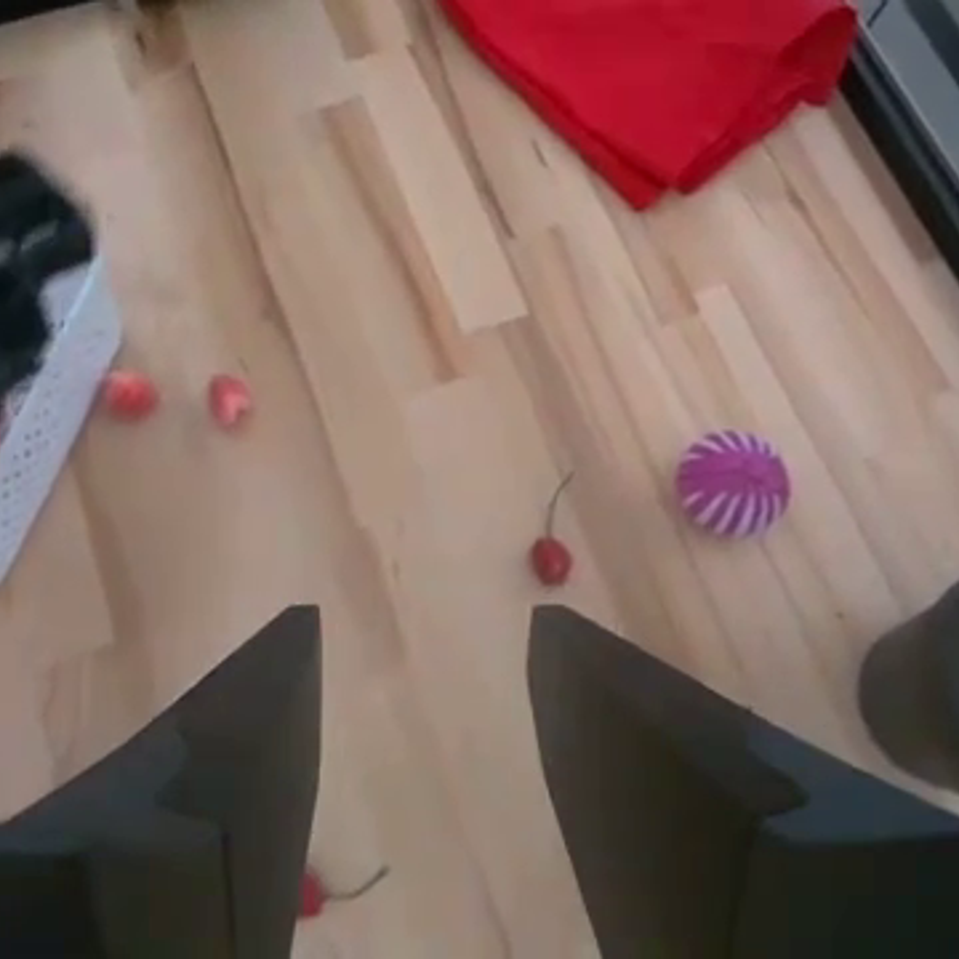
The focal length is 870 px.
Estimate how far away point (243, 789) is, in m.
0.062
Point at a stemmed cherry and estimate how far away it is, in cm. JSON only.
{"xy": [547, 558], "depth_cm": 45.1}
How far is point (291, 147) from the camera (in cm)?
53.6
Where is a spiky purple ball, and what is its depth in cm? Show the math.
Pixel: (733, 480)
Endpoints: (675, 484), (789, 484)
Apparent size = 789 − 675 = 114 px
True size ≈ 5.5 cm
Distance from the camera = focal length × true size ÷ apparent size = 870 × 5.5 ÷ 114 = 42.0 cm
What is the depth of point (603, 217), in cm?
52.2
